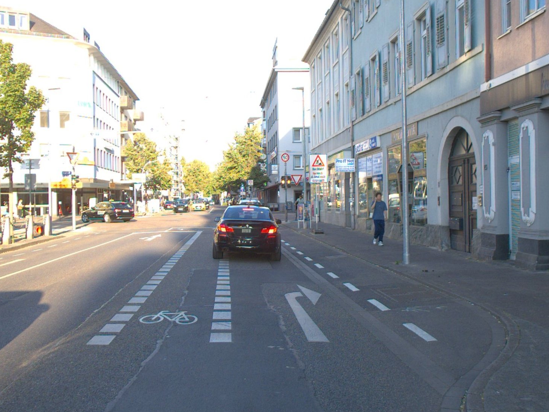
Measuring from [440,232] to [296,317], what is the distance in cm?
1045

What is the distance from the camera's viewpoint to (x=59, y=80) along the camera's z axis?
58.2m

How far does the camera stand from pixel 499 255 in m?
13.9

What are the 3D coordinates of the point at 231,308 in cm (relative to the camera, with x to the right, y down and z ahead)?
(-65, 146, 914)

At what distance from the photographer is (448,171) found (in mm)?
17917

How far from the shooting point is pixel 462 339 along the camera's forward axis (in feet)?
22.9

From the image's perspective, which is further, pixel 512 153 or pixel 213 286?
pixel 512 153

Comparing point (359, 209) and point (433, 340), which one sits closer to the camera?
point (433, 340)

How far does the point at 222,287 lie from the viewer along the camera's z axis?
1151 centimetres

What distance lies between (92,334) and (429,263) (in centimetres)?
894

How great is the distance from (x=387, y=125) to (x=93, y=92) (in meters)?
45.4

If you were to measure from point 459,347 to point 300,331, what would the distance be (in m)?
1.88

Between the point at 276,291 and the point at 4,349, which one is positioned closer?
the point at 4,349

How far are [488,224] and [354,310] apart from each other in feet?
21.9

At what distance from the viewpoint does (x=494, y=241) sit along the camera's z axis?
1403 centimetres

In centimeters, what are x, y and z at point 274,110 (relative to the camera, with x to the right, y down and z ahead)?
(-5, -1151, 7733)

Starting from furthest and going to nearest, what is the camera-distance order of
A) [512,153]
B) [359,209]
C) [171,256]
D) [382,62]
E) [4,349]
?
1. [359,209]
2. [382,62]
3. [171,256]
4. [512,153]
5. [4,349]

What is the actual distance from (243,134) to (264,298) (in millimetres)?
65833

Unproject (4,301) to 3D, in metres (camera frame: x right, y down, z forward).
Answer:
(-4.37, 1.47, 9.79)

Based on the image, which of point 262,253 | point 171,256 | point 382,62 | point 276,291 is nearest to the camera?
point 276,291

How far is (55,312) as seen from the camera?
8.77 metres

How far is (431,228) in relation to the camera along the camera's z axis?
18470 mm

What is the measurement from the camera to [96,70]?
64378mm
